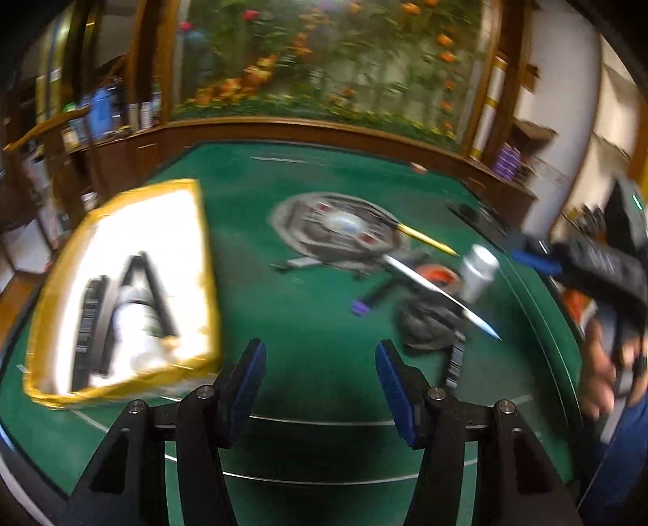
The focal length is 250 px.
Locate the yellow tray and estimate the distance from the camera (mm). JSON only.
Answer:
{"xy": [204, 259], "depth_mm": 181}

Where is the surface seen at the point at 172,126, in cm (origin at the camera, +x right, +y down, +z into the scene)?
(-82.8, -86.1, 101.6)

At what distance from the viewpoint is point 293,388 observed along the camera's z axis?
0.167 m

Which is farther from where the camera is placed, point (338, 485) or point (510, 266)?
point (510, 266)

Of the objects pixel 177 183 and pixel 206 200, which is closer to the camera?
pixel 177 183

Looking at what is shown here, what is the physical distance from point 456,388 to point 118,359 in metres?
0.284

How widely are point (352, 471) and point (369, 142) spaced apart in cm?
136.3

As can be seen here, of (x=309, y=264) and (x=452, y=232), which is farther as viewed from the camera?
(x=452, y=232)

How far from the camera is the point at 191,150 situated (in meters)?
0.551

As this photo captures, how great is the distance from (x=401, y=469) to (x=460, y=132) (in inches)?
63.37

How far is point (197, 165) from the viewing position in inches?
18.25

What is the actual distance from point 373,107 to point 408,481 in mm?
1484

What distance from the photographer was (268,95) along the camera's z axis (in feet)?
3.428

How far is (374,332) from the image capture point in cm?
21.3

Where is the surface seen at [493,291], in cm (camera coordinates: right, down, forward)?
(24.0, 1.7, 28.3)

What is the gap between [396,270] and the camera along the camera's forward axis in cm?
27.0

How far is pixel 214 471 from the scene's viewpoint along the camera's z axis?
44 millimetres

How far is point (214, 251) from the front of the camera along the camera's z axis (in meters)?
0.264
